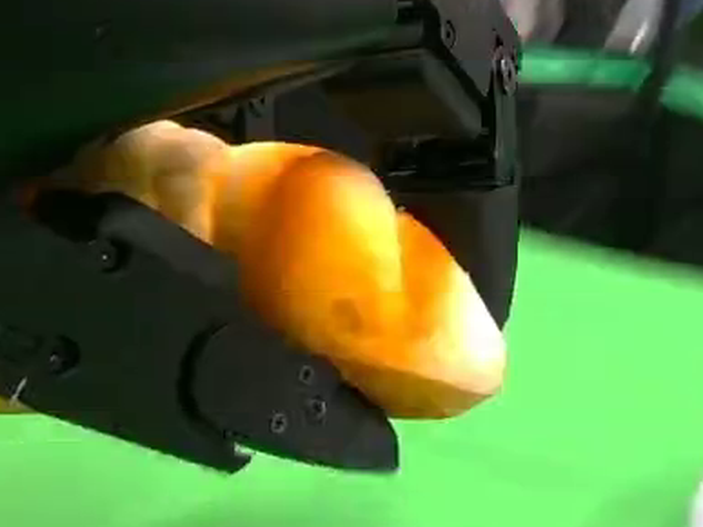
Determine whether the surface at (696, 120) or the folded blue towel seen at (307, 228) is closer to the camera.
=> folded blue towel not visible
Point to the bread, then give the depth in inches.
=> (338, 260), 4.6 in
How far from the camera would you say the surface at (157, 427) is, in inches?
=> 3.8 in
